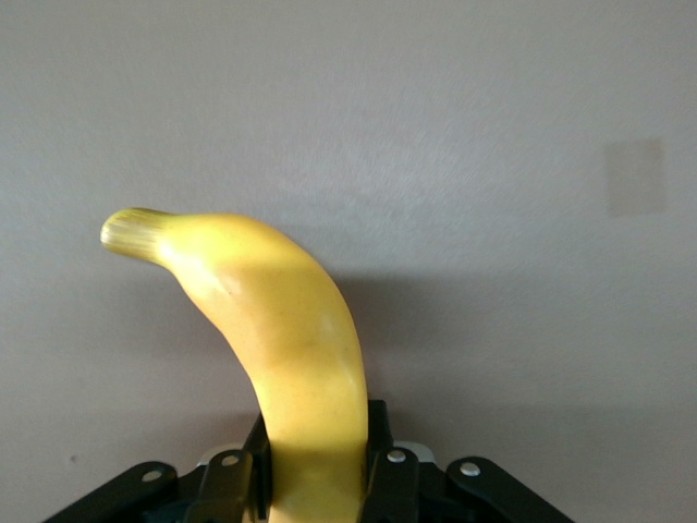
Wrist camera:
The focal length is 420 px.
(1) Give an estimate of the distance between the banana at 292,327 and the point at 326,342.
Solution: It's about 1.1 centimetres.
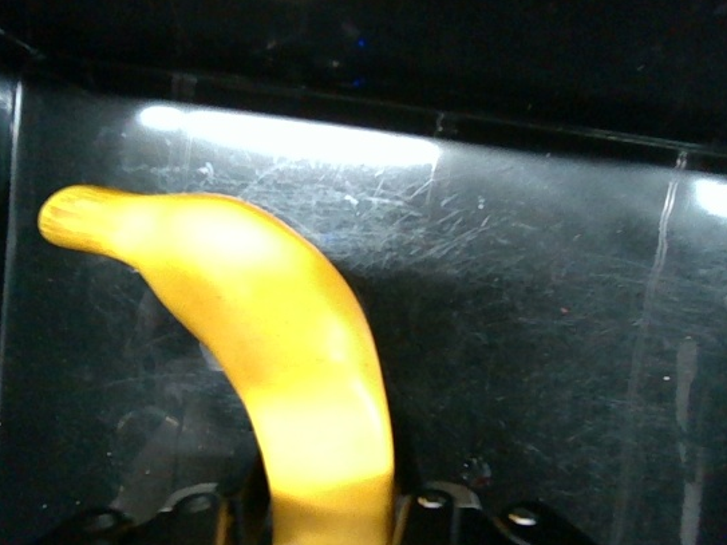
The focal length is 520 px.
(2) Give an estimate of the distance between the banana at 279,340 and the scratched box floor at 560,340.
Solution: It's about 9.0 centimetres.
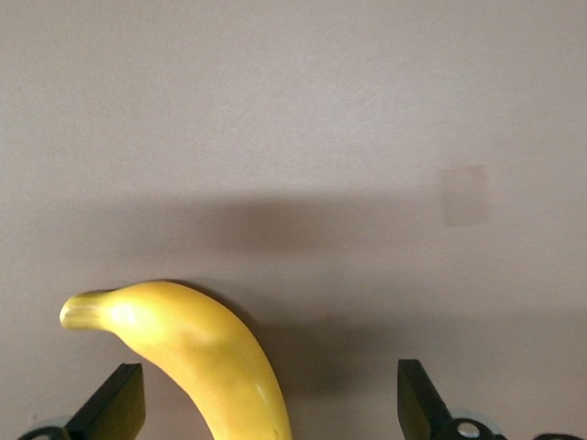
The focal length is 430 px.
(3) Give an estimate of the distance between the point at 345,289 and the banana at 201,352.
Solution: It's about 7.6 centimetres.
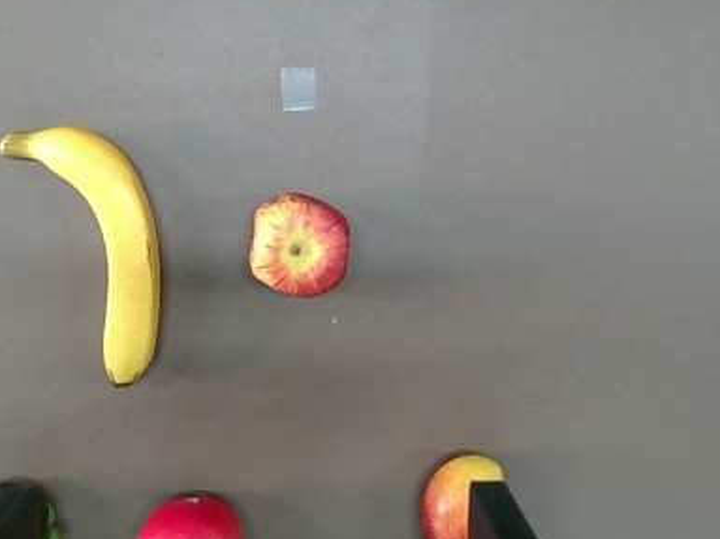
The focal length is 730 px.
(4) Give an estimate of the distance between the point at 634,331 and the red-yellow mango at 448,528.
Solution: It's about 19.7 centimetres.
